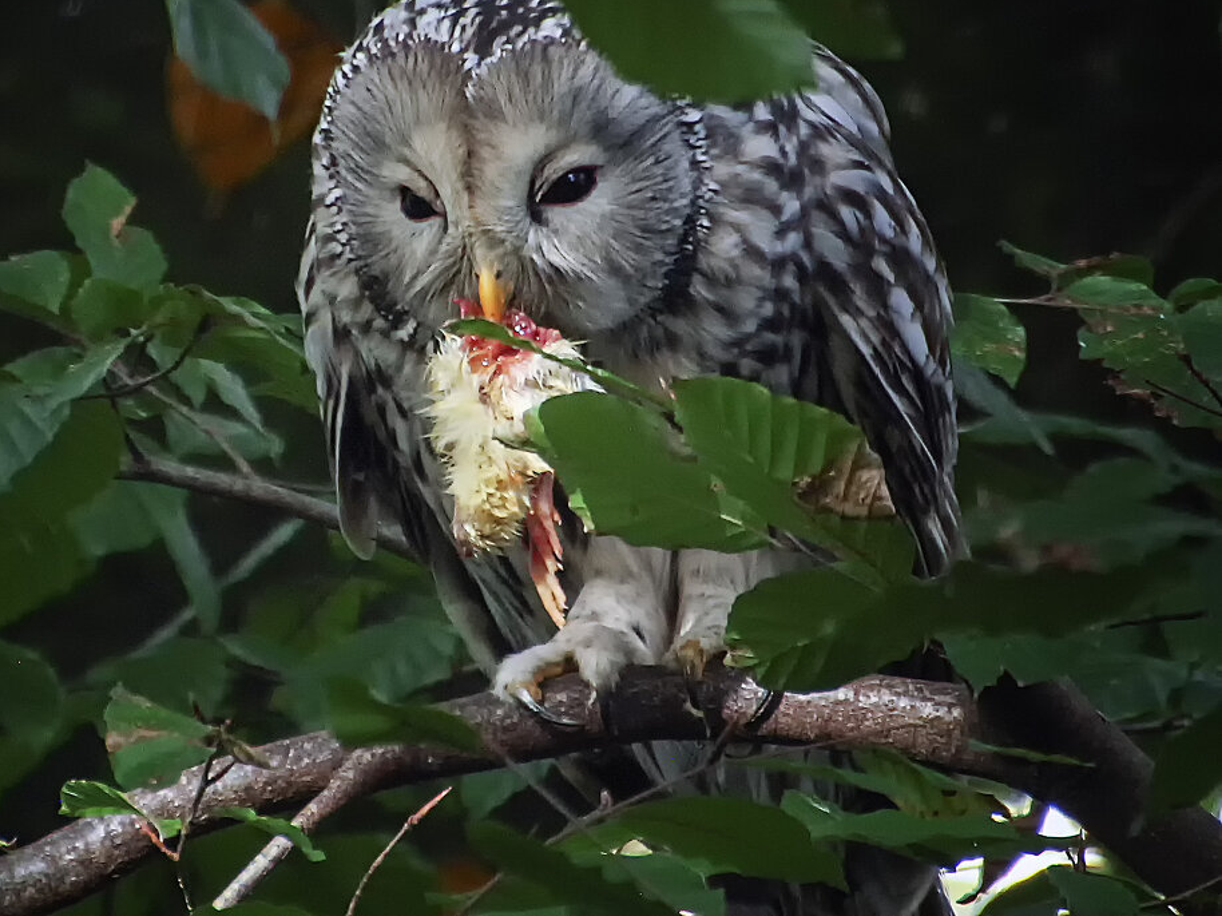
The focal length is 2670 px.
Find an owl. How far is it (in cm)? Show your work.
Location: (614, 281)
Opposite edges: (381, 18), (937, 904)
Span in pixels = √((937 − 381)² + (904 − 18)²) = 1046 px
True span ≈ 47.3 cm
Distance from the camera = focal length × true span ÷ span in pixels = 2670 × 47.3 ÷ 1046 = 120.7 cm
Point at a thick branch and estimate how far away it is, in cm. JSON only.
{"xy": [504, 730], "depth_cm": 99.5}
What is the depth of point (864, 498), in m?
0.785
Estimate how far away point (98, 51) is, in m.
1.521
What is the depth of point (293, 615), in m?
1.331
